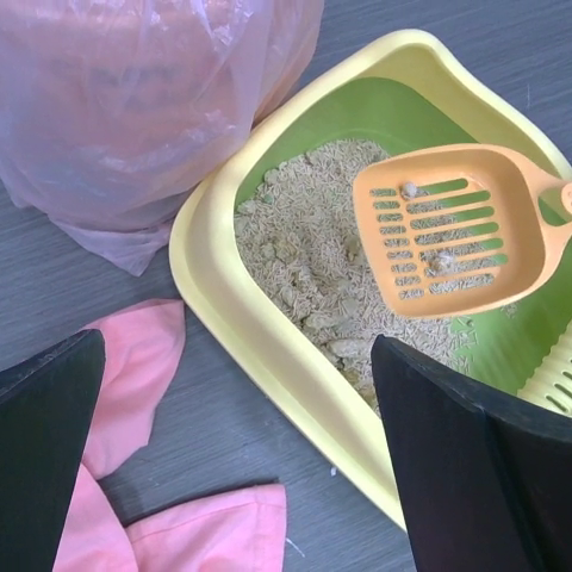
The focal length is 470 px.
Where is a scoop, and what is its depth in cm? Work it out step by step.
Pixel: (459, 241)
Endpoints: (481, 144), (504, 304)
Span in the image = sqrt((504 - 481)^2 + (304 - 144)^2) = 162 px
True span: about 9.8 cm
Distance from the camera = focal length * true span / span in the image = 470 * 9.8 / 162 = 28.4 cm
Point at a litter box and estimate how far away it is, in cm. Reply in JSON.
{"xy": [403, 94], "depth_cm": 38.7}
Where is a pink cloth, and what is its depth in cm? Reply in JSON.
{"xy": [231, 530], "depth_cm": 37.9}
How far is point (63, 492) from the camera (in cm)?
11.6
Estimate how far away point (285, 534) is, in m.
0.388
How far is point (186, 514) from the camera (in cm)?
37.8
